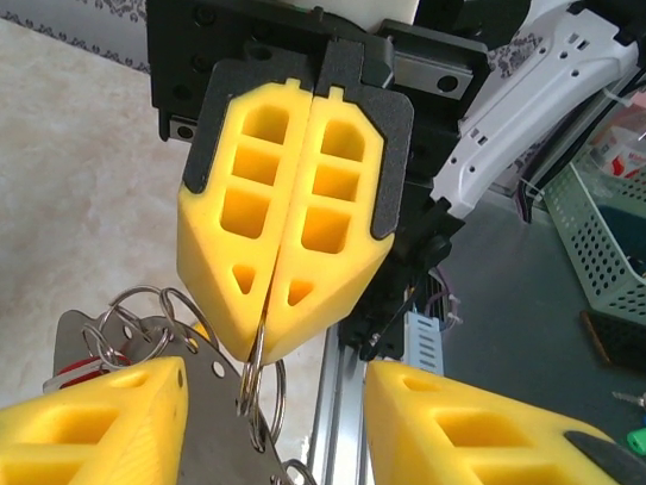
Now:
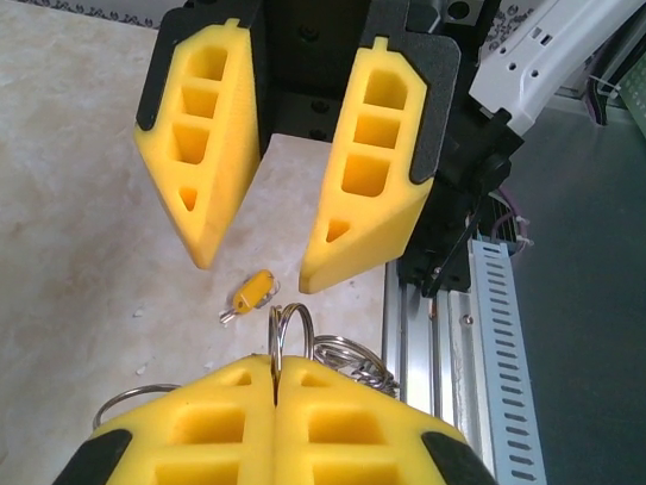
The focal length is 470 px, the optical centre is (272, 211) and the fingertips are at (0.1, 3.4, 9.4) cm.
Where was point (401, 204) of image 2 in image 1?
[363, 261]
